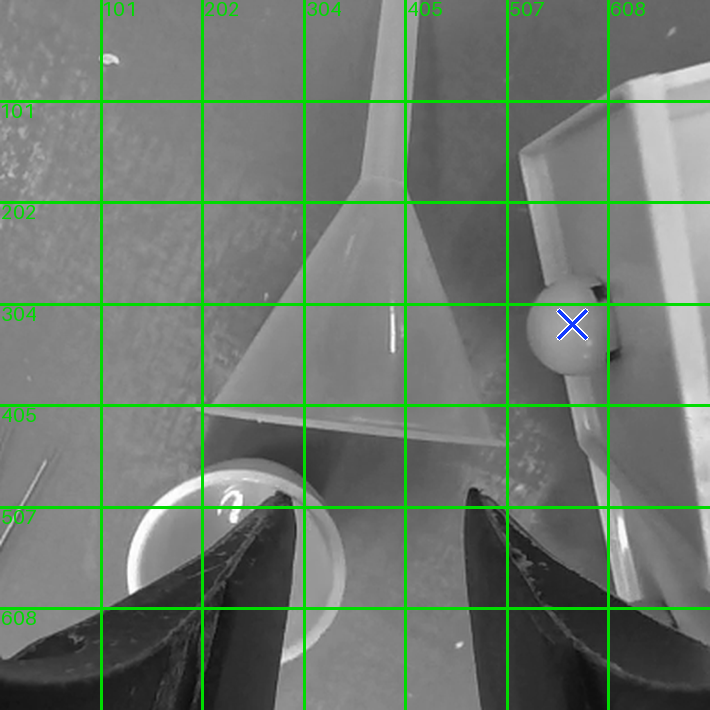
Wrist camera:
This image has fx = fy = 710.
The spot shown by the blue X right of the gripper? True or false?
true

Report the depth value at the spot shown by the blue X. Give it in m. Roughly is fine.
0.13 metres

